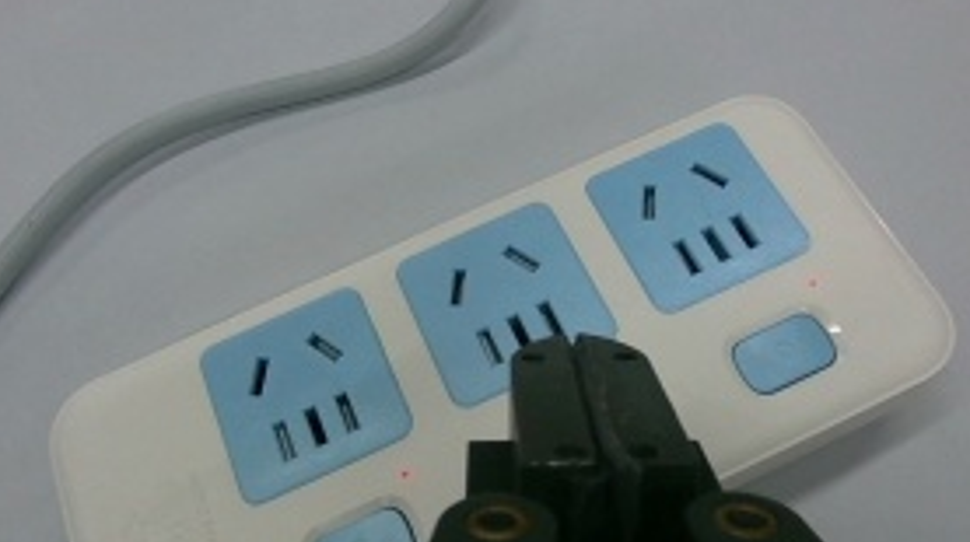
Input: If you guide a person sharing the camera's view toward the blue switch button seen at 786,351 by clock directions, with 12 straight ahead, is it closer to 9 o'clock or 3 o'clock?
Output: 3 o'clock
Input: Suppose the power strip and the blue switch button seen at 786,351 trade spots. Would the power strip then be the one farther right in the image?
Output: yes
